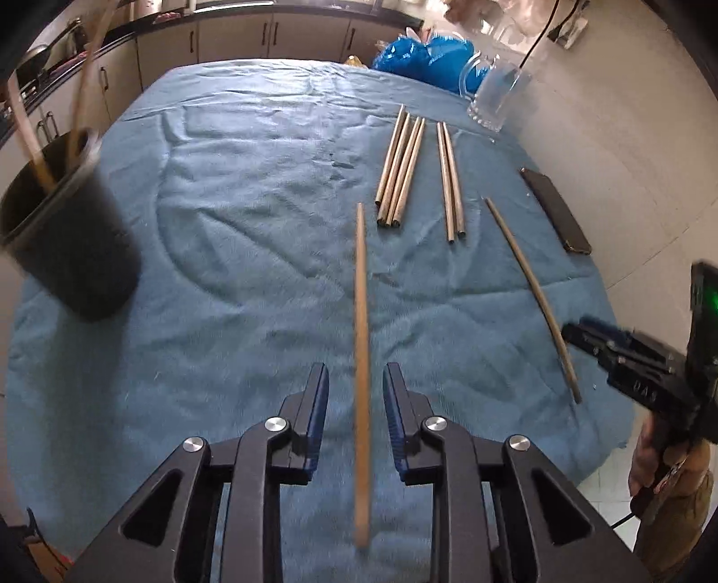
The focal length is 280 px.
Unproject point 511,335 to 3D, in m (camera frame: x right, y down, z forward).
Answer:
(0.126, 0.029, 0.200)

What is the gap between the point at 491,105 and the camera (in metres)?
0.379

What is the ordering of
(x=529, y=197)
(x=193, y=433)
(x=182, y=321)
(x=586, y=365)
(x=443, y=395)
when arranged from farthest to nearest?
(x=529, y=197) > (x=586, y=365) > (x=443, y=395) > (x=182, y=321) > (x=193, y=433)

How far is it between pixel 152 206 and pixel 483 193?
33.6cm

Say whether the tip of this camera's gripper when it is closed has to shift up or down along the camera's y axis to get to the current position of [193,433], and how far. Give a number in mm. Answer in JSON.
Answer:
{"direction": "down", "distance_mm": 37}

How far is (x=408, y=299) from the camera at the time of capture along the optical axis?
0.189 meters

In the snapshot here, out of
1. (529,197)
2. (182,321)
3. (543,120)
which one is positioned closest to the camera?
(182,321)

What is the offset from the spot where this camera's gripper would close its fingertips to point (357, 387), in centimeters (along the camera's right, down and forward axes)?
(0.1, 1.6, 2.2)

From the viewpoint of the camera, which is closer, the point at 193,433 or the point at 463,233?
the point at 193,433

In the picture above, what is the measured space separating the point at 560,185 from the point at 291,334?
628 millimetres

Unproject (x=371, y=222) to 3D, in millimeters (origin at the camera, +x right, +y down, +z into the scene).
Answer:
(12, -61, 213)

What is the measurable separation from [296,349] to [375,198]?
5.72 inches

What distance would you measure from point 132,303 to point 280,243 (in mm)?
113

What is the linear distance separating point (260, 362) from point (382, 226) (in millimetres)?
139

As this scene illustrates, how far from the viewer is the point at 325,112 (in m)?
0.281

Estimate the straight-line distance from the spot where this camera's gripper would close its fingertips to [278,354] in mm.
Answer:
49

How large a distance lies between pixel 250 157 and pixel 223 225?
8.7 centimetres

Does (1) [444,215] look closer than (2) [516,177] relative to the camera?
Yes

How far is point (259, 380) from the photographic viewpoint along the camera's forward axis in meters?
0.141

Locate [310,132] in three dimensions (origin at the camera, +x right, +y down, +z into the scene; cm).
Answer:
(-5.0, -17.8, 25.3)

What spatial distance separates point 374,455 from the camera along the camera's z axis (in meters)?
0.137

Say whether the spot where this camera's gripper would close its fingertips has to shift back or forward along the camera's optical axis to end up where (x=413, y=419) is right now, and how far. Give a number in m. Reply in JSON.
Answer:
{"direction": "back", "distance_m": 0.052}

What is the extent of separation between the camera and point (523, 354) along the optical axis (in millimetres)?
195

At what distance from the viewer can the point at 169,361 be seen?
13.0 centimetres

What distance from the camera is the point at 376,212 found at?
0.220 metres

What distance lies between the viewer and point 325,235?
196mm

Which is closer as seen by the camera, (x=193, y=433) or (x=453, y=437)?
(x=453, y=437)
